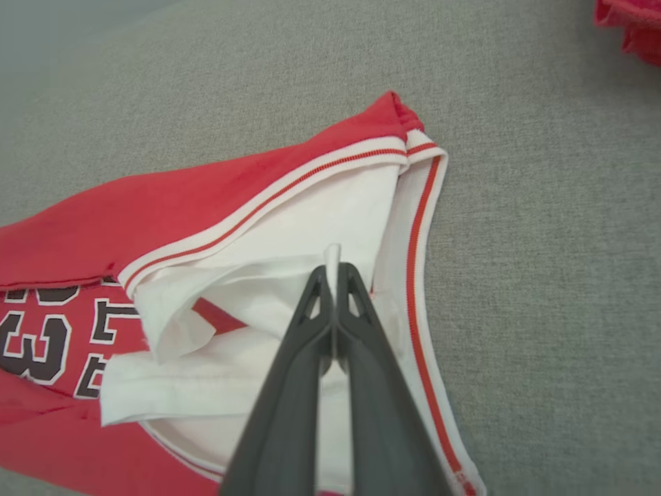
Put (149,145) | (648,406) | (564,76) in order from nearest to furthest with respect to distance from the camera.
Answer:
1. (648,406)
2. (564,76)
3. (149,145)

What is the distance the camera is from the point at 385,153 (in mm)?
140

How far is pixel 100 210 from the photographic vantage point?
0.666 ft

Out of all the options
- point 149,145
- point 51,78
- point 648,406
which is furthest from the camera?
point 51,78

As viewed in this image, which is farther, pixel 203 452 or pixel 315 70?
pixel 315 70

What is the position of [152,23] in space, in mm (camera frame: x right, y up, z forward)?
(-179, 226, 328)

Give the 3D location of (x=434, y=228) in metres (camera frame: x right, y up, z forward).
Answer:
(0.046, 0.009, 0.154)

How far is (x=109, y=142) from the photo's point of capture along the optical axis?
0.256m

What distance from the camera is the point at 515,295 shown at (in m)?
0.136

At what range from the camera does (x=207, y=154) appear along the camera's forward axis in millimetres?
213

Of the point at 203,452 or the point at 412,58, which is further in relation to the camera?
the point at 412,58

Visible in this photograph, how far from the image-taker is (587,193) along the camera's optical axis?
139mm

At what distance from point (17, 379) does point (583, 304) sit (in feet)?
0.972

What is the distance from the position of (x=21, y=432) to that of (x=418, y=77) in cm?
28.9

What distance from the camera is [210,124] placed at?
0.224m

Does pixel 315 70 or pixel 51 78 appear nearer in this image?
pixel 315 70

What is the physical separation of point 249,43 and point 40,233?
7.75 inches

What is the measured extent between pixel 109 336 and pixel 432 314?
0.562 ft

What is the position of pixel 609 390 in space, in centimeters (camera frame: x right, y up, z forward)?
(9.7, -5.0, 11.8)

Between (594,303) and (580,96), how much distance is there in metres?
0.095

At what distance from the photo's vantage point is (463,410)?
13.0 cm

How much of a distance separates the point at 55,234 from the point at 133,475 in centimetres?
15.5

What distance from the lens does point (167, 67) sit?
0.893 ft
